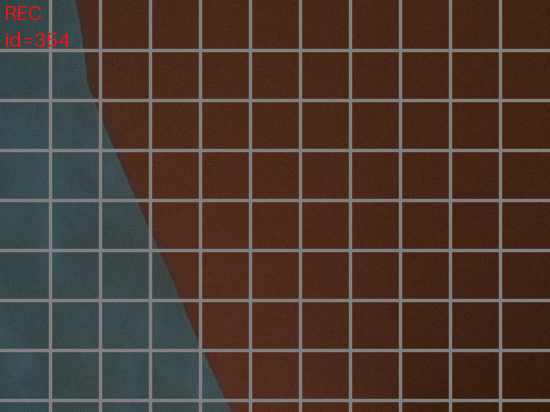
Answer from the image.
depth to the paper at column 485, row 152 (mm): 69
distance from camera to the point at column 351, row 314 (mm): 84
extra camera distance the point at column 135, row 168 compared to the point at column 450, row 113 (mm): 39
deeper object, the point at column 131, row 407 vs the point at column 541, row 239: point at column 131, row 407
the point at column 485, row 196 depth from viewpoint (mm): 70
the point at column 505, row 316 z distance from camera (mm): 70
